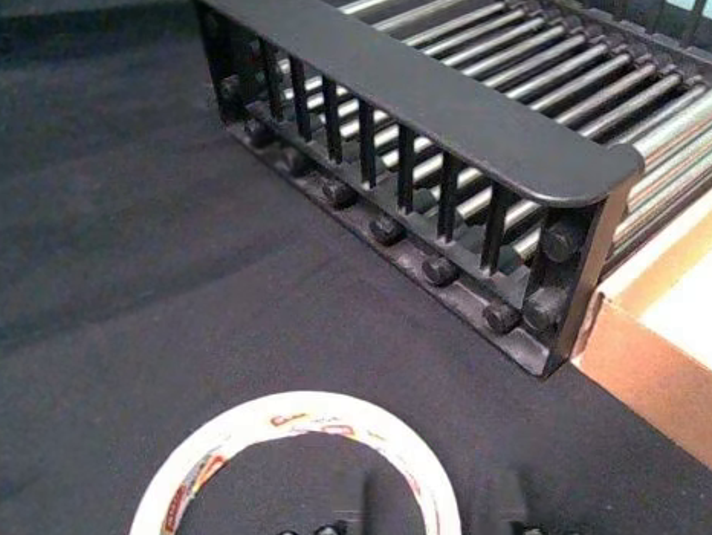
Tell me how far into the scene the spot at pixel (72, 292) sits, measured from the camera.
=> About 25.3 cm
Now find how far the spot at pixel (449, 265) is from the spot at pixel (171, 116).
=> About 19.6 cm
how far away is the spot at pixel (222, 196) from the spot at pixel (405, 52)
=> About 12.8 cm
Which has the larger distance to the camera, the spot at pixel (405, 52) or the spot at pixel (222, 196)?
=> The spot at pixel (222, 196)
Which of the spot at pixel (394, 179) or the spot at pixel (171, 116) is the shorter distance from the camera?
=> The spot at pixel (394, 179)
